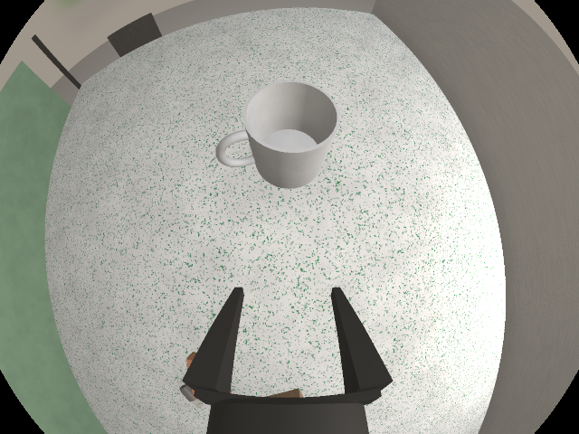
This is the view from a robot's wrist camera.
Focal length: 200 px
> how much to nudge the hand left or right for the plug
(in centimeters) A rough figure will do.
13 centimetres left
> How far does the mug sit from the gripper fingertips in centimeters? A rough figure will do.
20 centimetres
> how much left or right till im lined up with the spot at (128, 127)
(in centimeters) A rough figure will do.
28 centimetres left
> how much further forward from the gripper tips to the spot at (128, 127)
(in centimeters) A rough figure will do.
20 centimetres
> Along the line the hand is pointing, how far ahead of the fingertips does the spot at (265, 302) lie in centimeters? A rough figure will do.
4 centimetres
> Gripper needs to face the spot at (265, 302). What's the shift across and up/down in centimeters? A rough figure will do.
3 centimetres left / 7 centimetres down
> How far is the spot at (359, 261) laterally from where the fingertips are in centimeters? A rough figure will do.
9 centimetres right
